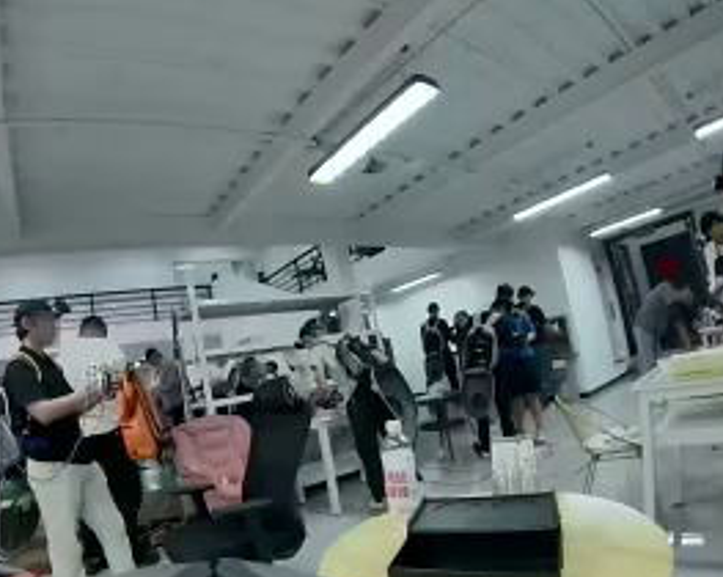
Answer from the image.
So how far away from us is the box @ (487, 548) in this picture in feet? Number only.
1.9
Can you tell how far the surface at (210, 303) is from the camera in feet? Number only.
10.5
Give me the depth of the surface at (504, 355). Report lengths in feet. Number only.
14.0
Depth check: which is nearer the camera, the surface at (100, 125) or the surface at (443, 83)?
surface at (100, 125)
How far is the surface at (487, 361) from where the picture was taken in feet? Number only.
12.8
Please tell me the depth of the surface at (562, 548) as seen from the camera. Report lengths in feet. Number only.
1.8
